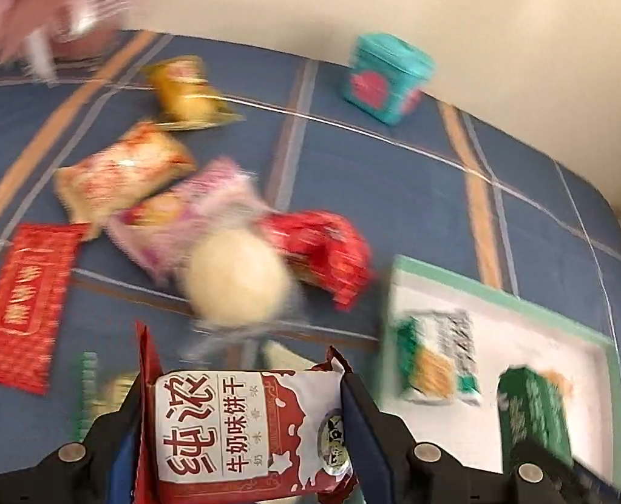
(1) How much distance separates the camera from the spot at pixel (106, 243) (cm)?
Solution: Maybe 23 cm.
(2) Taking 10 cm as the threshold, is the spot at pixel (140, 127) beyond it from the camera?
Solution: Yes
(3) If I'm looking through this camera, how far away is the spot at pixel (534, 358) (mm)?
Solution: 282 mm, roughly.
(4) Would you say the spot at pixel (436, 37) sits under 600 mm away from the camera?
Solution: Yes
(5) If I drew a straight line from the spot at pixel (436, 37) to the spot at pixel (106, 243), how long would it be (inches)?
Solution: Just about 19 in.
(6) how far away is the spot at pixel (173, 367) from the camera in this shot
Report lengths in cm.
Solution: 20 cm, roughly.
